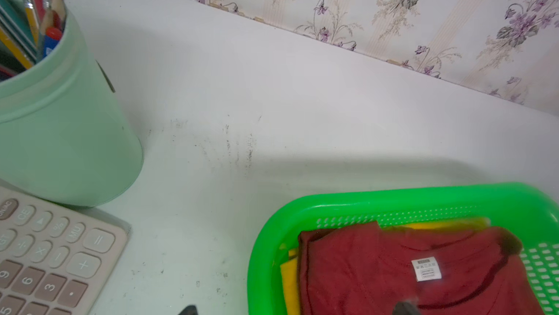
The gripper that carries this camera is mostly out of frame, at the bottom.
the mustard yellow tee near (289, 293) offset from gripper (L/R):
left by 11 millimeters
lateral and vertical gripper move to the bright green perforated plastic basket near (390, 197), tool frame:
right by 92 millimeters, down by 44 millimeters
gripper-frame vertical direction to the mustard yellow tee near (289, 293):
down
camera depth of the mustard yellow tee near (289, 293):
240 millimeters
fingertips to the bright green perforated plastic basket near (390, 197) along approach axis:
153 millimeters
